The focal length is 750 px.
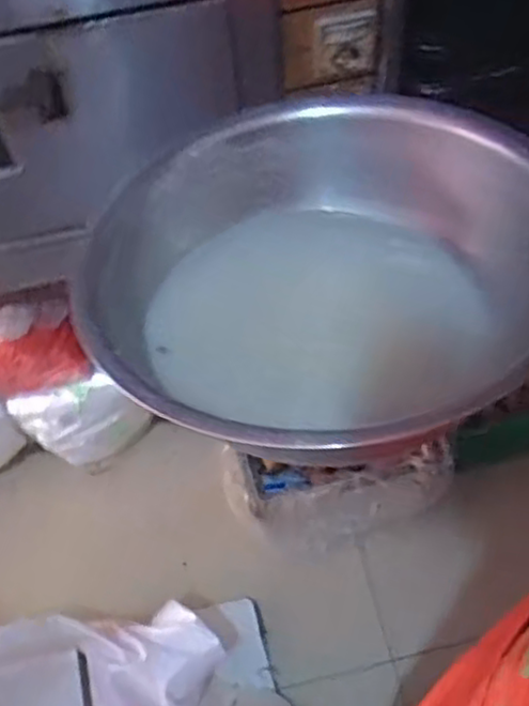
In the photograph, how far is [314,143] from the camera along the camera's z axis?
0.69 metres

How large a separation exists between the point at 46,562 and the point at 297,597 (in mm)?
569

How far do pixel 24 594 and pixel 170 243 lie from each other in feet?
4.02

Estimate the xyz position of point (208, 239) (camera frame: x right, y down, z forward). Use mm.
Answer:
(-48, -96, 661)

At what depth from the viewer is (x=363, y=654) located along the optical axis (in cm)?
139.5

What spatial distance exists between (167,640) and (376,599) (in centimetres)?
46.3

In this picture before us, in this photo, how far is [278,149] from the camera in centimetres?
68.4

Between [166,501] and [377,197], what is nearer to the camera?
[377,197]

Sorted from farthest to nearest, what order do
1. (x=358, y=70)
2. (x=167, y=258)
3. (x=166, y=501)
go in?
(x=166, y=501) → (x=358, y=70) → (x=167, y=258)

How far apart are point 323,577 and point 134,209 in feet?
3.29

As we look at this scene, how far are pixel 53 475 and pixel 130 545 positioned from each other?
0.28 metres

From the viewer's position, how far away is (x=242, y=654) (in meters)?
1.41

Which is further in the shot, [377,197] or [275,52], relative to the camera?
[275,52]

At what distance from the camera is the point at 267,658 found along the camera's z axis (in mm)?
1401

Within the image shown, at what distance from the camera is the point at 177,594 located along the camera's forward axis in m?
1.50

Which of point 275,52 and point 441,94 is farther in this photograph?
point 441,94

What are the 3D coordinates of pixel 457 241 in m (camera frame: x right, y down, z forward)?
(0.167, -0.094, 0.660)

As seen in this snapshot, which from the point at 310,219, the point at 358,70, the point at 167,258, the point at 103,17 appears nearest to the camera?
the point at 167,258

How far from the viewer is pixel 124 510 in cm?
155.4

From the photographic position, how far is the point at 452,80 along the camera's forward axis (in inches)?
51.95

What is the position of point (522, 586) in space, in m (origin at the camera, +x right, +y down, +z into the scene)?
(0.506, 0.459, 1.437)

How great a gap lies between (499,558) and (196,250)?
1.06m

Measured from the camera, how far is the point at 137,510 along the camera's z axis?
153.6 cm
